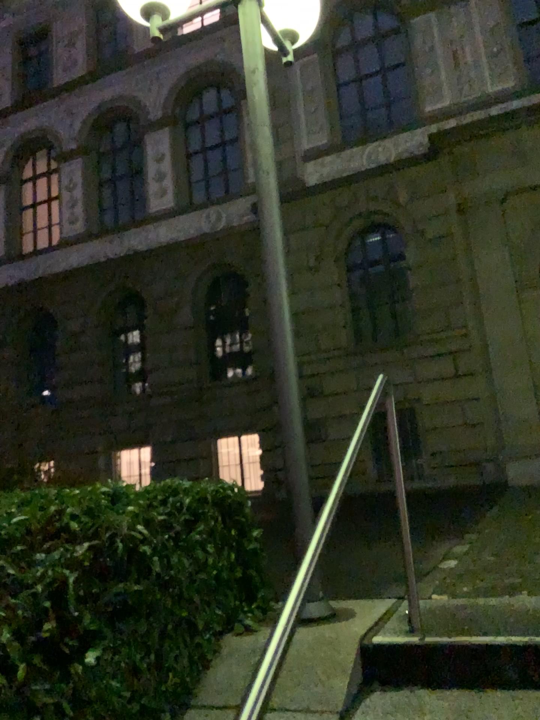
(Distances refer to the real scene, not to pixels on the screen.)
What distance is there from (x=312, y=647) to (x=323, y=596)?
804 mm

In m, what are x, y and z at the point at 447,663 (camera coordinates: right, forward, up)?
(0.62, 2.10, -1.08)

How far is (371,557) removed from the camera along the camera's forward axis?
3824mm

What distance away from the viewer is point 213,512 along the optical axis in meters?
2.74

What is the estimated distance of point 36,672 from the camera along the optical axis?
176 centimetres

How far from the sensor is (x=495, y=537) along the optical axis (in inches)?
151

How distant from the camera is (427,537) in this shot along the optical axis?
416 centimetres

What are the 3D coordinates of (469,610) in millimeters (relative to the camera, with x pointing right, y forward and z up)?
(799, 2402, -1026)

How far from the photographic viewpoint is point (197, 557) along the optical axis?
242cm

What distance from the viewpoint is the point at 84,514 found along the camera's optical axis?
2.31 metres

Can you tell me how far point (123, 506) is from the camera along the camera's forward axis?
8.06 feet

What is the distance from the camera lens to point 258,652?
2293mm

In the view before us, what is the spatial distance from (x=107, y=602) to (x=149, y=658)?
0.78 feet

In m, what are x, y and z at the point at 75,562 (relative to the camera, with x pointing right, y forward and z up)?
(-0.65, 2.03, -0.71)
